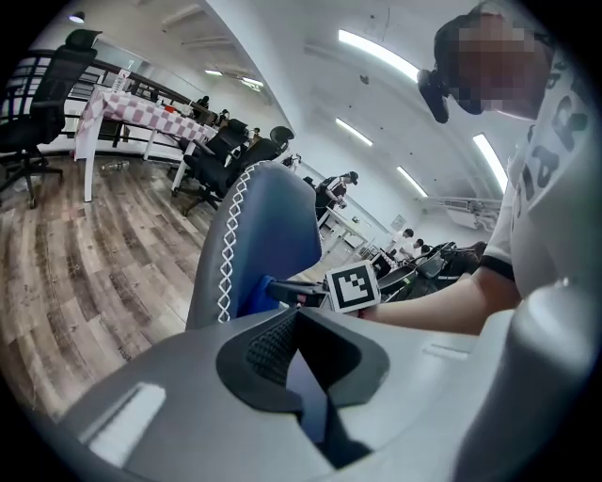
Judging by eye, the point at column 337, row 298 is 19 cm from the camera.
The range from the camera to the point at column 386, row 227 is 490 cm.
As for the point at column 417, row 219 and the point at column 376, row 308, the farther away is the point at column 417, row 219.
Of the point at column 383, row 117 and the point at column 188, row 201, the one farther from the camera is the point at column 383, row 117.
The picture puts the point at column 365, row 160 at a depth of 435 cm.
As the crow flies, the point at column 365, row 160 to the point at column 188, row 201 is 526 cm.
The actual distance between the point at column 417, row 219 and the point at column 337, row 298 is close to 648 cm.
